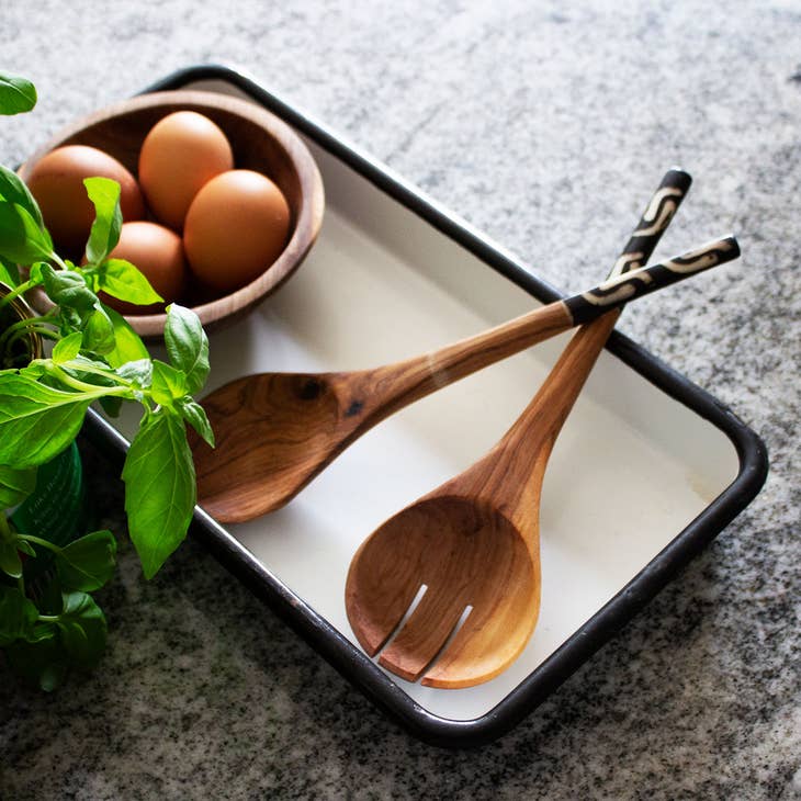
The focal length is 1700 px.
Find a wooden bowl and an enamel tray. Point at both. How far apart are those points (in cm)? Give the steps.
Wooden bowl: pixel (248, 154), depth ≈ 88.8 cm
Enamel tray: pixel (598, 450), depth ≈ 83.8 cm
Difference in the image plane ≈ 23.3 cm
Depth difference = 88.8 - 83.8 = 5.0 cm
Total distance = sqrt(difference in the image plane^2 + depth difference^2) = sqrt(23.3^2 + 5.0^2) = 23.8 cm
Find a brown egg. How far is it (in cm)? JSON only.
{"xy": [235, 229], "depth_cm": 83.2}
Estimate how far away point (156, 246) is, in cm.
83.8
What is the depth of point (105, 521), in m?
0.832
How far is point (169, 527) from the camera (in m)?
0.648
